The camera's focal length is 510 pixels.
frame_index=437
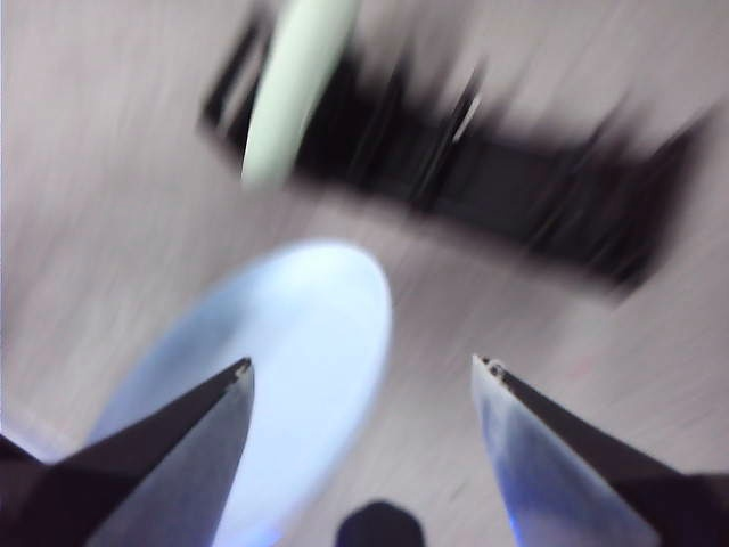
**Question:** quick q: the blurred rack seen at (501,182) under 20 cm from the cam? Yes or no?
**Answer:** no

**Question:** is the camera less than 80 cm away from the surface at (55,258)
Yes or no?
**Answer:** yes

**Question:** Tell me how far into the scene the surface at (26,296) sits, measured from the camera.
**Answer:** approx. 54.3 cm

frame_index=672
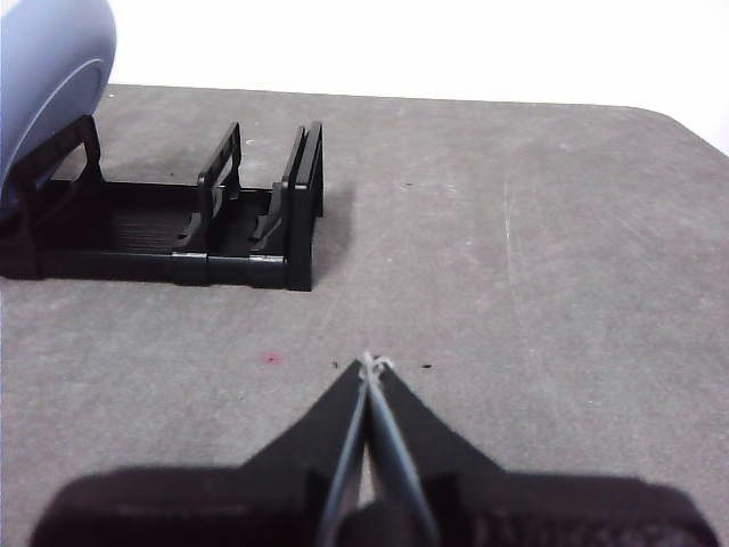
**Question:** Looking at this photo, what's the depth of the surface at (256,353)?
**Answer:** approx. 29.4 cm

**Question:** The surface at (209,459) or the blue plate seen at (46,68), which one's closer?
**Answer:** the surface at (209,459)

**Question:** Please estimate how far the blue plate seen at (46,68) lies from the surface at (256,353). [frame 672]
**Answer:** approx. 19.2 cm

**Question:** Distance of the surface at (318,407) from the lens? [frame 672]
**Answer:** approx. 10.0 cm

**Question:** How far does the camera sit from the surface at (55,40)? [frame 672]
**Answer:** approx. 27.6 cm

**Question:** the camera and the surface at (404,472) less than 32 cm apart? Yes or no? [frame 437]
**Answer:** no

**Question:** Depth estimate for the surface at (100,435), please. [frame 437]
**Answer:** approx. 45.6 cm

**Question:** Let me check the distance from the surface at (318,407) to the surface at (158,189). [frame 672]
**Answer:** approx. 37.1 cm

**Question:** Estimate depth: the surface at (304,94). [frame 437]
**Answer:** approx. 36.9 cm

